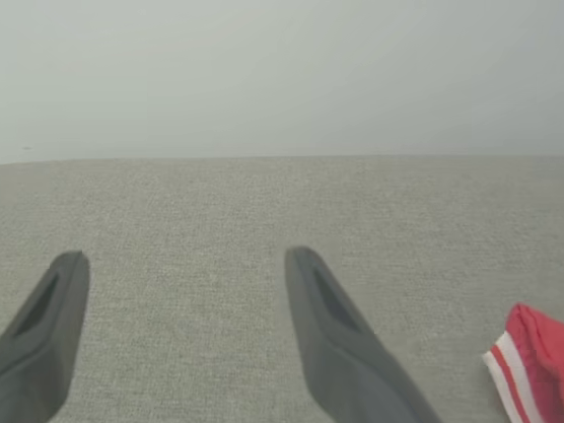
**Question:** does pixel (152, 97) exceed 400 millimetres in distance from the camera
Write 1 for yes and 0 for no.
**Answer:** 1

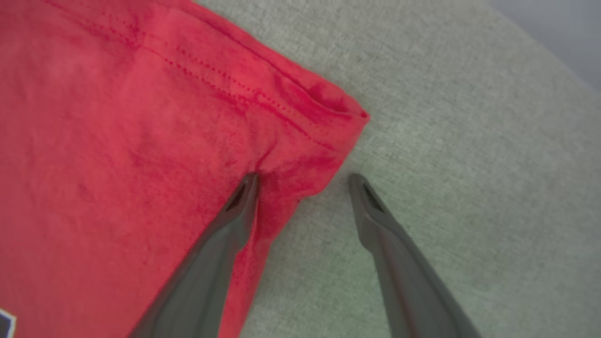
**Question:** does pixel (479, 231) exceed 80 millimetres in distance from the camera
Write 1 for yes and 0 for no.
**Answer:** 1

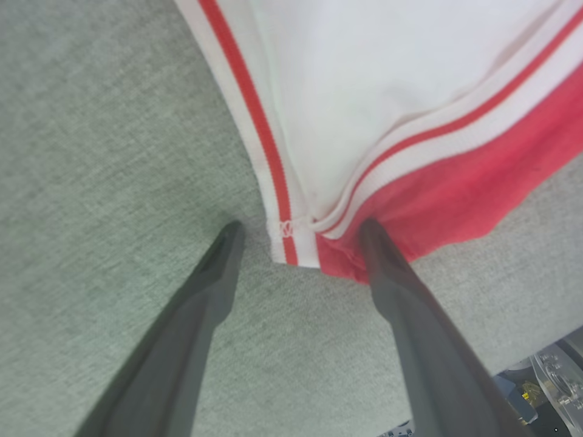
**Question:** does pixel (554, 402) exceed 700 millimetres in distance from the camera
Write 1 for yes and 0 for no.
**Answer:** 0

